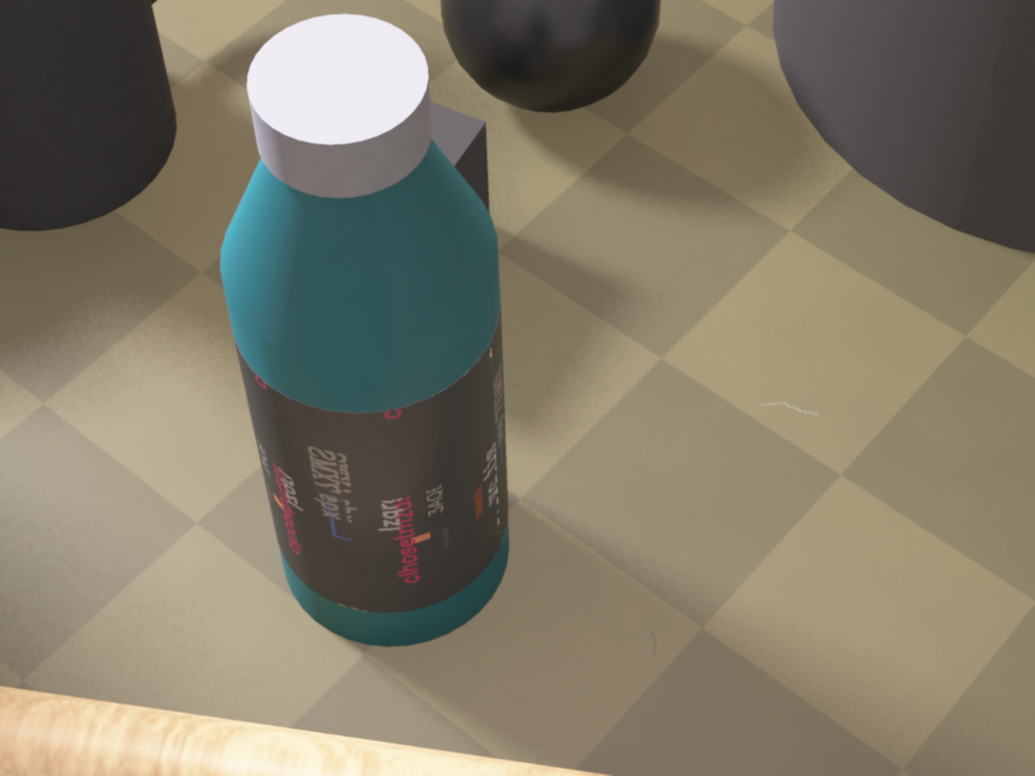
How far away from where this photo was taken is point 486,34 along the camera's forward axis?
1.618ft

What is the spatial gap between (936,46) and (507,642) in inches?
6.64

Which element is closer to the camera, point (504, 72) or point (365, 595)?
point (365, 595)

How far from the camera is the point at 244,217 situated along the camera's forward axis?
0.354 metres

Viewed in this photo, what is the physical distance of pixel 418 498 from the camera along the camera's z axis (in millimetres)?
391

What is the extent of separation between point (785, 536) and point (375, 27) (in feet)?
0.557

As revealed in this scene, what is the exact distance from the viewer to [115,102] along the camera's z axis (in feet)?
1.598

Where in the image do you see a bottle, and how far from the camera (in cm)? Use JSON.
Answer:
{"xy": [369, 338], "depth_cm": 35.0}

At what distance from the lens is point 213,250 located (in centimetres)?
50.3

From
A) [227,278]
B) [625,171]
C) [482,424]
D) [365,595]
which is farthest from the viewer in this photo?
[625,171]

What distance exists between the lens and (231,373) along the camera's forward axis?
0.480 m

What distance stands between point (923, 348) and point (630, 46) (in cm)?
10.4

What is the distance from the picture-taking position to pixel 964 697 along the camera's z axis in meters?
0.427

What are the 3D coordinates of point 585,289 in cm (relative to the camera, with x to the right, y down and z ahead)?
(1.7, -2.4, 49.4)

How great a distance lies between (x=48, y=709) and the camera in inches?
15.81

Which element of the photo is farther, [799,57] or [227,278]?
[799,57]

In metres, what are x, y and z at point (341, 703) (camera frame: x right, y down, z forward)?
(-0.038, 0.067, 0.428)

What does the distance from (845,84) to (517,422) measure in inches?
4.74
